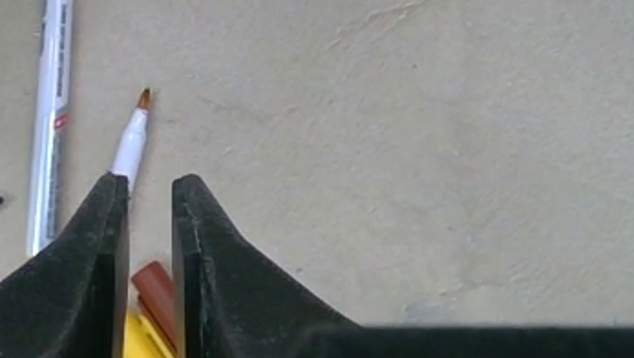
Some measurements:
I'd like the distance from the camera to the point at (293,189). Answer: Estimated at 10.1 inches.
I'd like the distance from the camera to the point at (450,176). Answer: Estimated at 10.2 inches.
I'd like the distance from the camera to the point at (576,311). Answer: Estimated at 10.2 inches.
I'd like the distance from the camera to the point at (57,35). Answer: Estimated at 9.8 inches.
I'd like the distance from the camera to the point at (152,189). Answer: Estimated at 10.1 inches.
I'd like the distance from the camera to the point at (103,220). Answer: Estimated at 4.4 inches.
